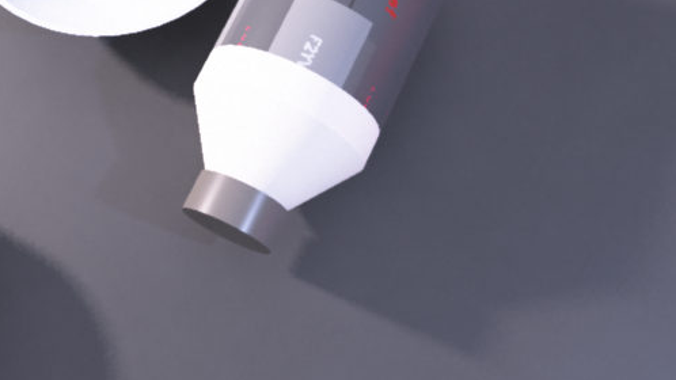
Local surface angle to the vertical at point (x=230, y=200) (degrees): 87°
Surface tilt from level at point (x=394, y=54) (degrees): 57°
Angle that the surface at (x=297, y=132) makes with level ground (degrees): 40°
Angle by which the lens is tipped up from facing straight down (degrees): 14°
